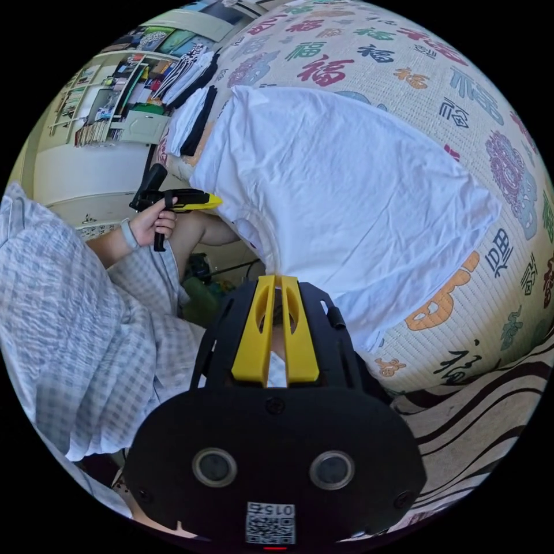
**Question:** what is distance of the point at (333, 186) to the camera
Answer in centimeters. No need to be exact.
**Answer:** Depth: 22 cm.

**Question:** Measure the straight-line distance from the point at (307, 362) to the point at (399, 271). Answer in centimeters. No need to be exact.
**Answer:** Just about 22 cm.

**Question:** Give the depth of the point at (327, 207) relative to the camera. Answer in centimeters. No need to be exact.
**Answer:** About 23 cm from the camera.

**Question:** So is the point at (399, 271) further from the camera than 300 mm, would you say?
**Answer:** No

